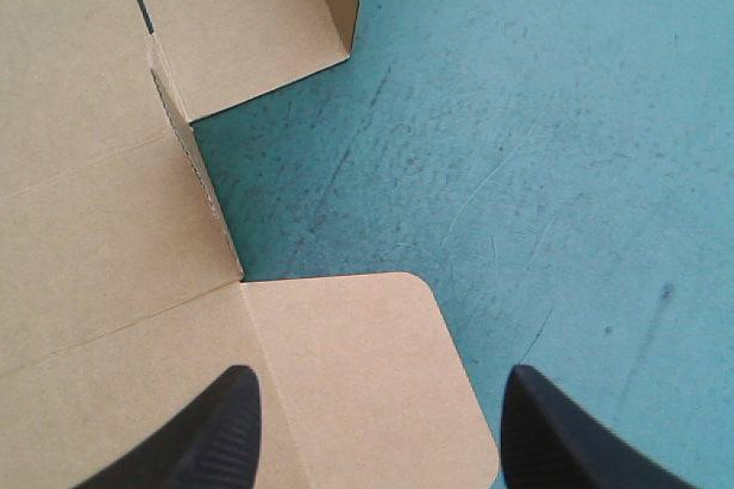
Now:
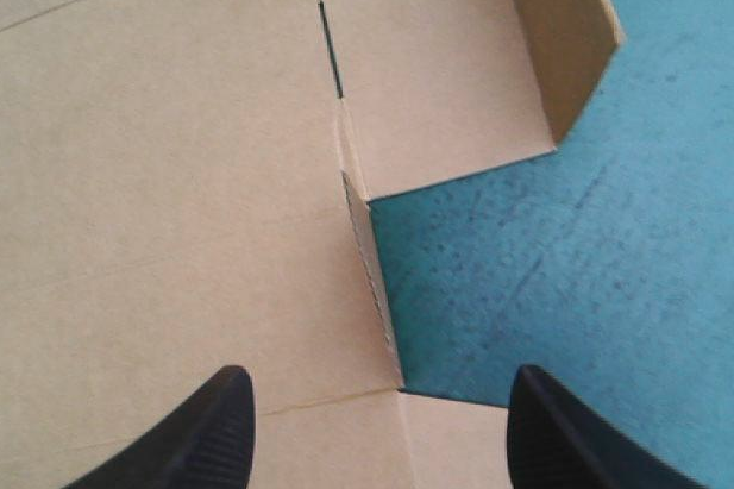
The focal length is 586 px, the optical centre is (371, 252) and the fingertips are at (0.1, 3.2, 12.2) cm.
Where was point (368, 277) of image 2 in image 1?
[202, 187]
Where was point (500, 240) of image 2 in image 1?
[313, 140]
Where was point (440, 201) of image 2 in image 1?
[257, 114]
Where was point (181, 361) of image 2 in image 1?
[20, 301]
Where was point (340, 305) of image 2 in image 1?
[176, 218]
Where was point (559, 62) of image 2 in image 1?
out of view
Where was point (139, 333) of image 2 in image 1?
out of view
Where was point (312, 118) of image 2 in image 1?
[125, 54]
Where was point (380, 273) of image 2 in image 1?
[210, 184]
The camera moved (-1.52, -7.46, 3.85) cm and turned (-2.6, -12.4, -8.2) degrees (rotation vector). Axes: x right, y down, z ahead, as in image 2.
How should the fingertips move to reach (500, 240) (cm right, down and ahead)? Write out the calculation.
Match in image 1: (313, 140)
Lens distortion: small
Corrected for the turn = (313, 140) rotated by (2.6, 12.4, 8.2) degrees = (459, 113)
Disparity in y = 113 - 240 = -127 px
Pixels from centre = 113 - 252 = -139 px
Depth = (focal length × move down - pixels from centre × move ahead) / disparity = (586 × (-7.46) - (-139) × 3.85) / (-127) = (-4371.56 - (-535.15)) / (-127) = -3836.41 / (-127) = 30.2 cm
Right of the camera = (x - centre x) × depth / focal length = (500 - 371) × 30.2 / 586 = 6.6 cm
Down from the camera = (y - centre y) × depth / focal length = (240 - 252) × 30.2 / 586 = -0.6 cm
From the fingertips = (right, down, depth) - fingertips = (6.6, -0.6, 30.2) - (0.1, 3.2, 12.2) = (6.5, -3.8, 18.0) cm
Between the fingers? no
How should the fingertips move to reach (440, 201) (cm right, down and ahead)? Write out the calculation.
Match in image 1: (257, 114)
Lens distortion: small
Corrected for the turn = (257, 114) rotated by (2.6, 12.4, 8.2) degrees = (407, 82)
Disparity in y = 82 - 201 = -119 px
Pixels from centre = 82 - 252 = -170 px
Depth = (focal length × move down - pixels from centre × move ahead) / disparity = (586 × (-7.46) - (-170) × 3.85) / (-119) = (-4371.56 - (-654.5)) / (-119) = -3717.06 / (-119) = 31.2 cm
Right of the camera = (x - centre x) × depth / focal length = (440 - 371) × 31.2 / 586 = 3.7 cm
Down from the camera = (y - centre y) × depth / focal length = (201 - 252) × 31.2 / 586 = -2.7 cm
From the fingertips = (right, down, depth) - fingertips = (3.7, -2.7, 31.2) - (0.1, 3.2, 12.2) = (3.6, -5.9, 19.0) cm
Between the fingers? no
